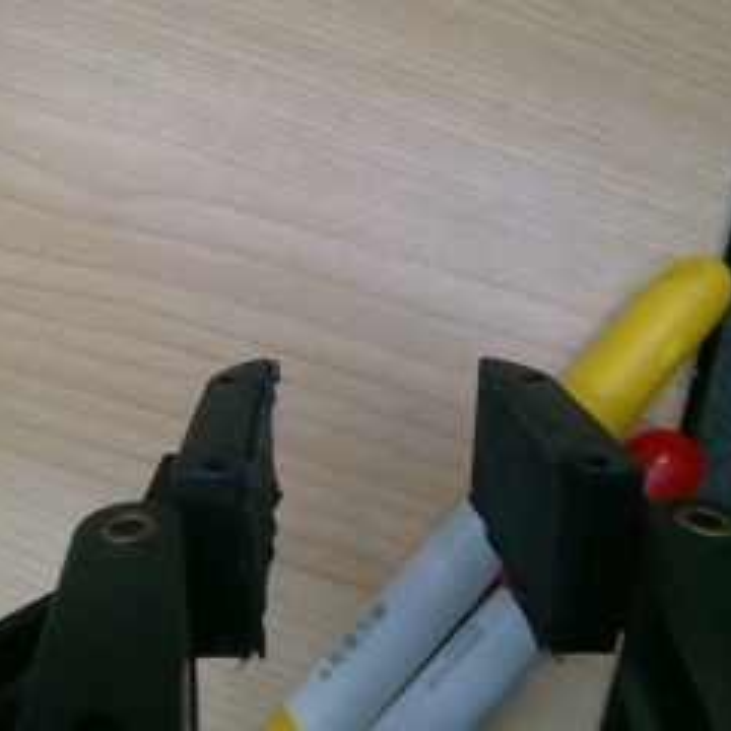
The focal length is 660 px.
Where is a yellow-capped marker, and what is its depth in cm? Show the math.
Position in the image: (650, 336)
Opposite edges: (621, 308), (681, 360)
Span in pixels = √((681 - 621)² + (360 - 308)²) = 79 px
Actual span ≈ 1.6 cm
Depth = focal length · actual span / span in pixels = 660 · 1.6 / 79 = 13.4 cm
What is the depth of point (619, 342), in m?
0.136
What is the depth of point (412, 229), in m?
0.159
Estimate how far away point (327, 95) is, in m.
0.168
